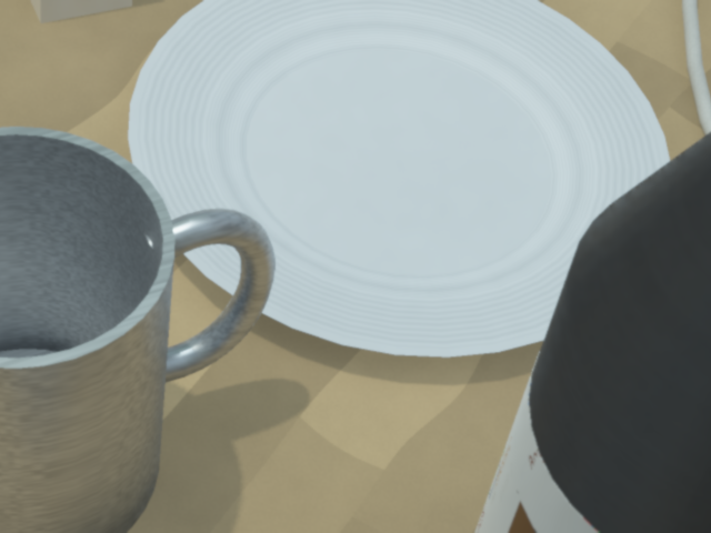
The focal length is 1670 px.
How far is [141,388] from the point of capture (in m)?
0.434

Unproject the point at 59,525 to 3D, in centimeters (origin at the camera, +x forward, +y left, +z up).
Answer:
(45.5, 8.1, -7.1)

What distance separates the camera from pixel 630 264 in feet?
0.992

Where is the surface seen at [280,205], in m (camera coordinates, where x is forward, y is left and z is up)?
(0.568, 0.026, 0.021)

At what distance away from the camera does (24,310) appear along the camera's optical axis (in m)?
0.501

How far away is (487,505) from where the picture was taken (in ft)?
1.257

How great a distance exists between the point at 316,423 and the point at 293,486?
0.024 meters

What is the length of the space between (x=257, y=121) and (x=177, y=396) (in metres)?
0.120

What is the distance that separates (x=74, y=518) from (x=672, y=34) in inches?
12.86

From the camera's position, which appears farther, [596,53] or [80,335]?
[596,53]

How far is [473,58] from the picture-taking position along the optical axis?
624 mm

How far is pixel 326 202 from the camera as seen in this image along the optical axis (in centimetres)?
57.1

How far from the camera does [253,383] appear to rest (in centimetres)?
52.4

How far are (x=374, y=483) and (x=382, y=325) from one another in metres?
0.052

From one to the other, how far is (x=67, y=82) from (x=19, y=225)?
13.8 cm

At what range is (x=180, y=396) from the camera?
1.697ft

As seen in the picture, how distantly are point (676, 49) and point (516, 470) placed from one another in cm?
33.8

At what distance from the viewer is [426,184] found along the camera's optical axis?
58.3cm

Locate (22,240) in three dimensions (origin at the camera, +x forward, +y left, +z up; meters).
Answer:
(0.477, 0.095, 0.007)
